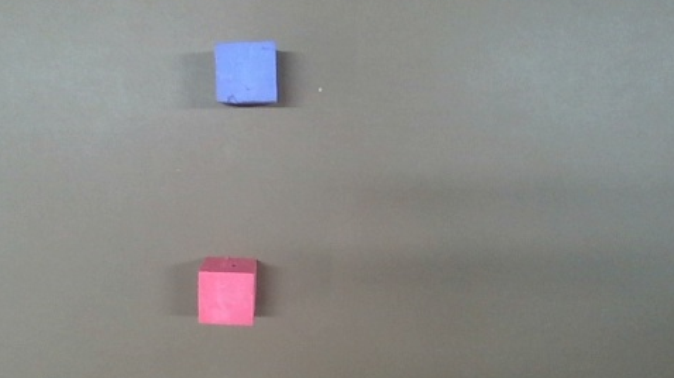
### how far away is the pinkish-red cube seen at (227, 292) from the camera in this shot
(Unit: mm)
Around 590 millimetres

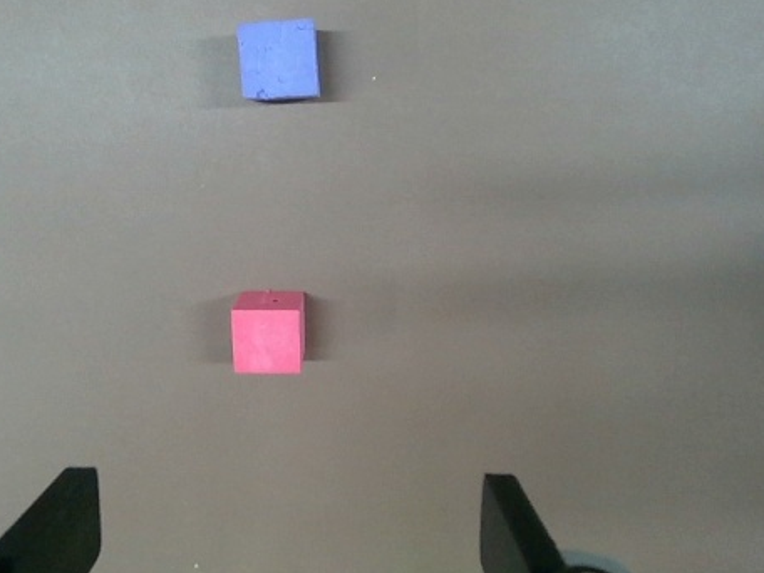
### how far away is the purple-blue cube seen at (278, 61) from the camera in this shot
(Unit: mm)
Around 518 millimetres

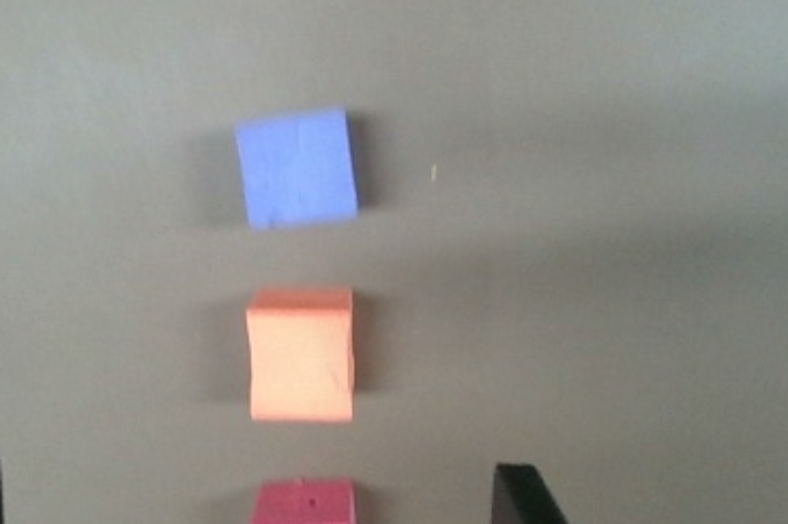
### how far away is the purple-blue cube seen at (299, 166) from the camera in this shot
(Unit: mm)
Around 463 millimetres

